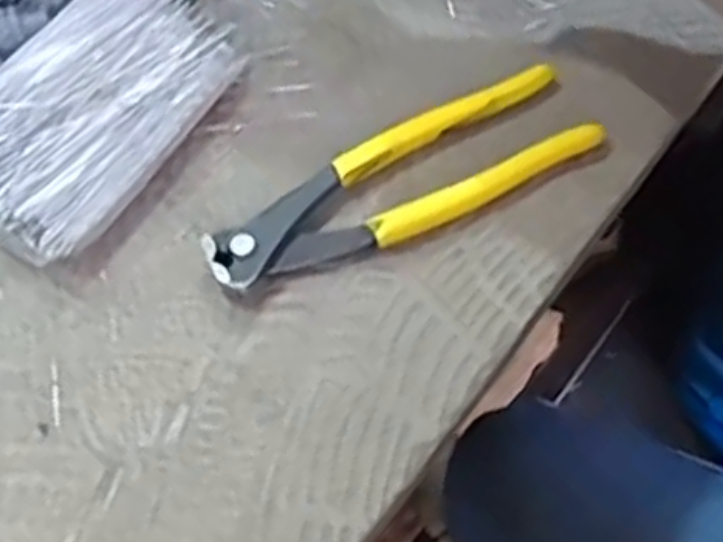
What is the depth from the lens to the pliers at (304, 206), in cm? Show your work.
Edges: (225, 291), (598, 123)
Actual span across the view ≈ 16.8 cm
Span in pixels = √((598 − 225)² + (291 − 123)²) = 409 px
Focal length ≈ 950 px
Distance = focal length × actual span ÷ span in pixels = 950 × 16.8 ÷ 409 = 39.0 cm
